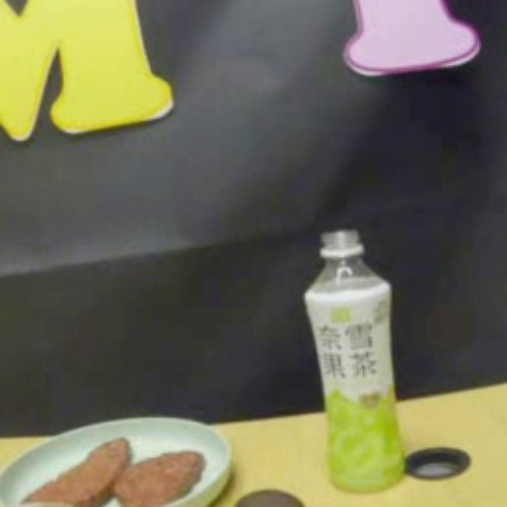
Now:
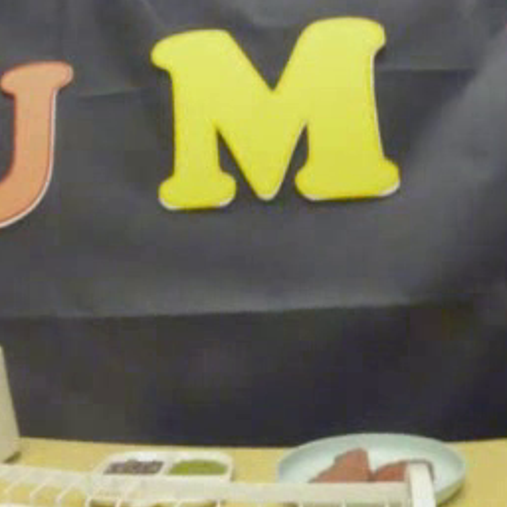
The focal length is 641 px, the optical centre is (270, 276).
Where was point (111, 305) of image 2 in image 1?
out of view
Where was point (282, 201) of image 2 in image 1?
[39, 139]
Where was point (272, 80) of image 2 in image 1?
[18, 4]
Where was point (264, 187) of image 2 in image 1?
[17, 126]
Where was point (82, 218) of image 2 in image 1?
out of view
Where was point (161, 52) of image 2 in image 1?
out of view
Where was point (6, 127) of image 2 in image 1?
out of view
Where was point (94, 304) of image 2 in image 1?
out of view
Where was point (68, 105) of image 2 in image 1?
out of view
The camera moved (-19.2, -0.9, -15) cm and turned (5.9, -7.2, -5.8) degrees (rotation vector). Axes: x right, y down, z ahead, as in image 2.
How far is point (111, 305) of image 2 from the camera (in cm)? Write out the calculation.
In image 1: out of view, so can't triangulate
Depth by eye ≈ 94.4 cm
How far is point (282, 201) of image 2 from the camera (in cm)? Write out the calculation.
In image 1: (39, 139)
Lens distortion: too large to triangulate
Depth by eye ≈ 92.2 cm
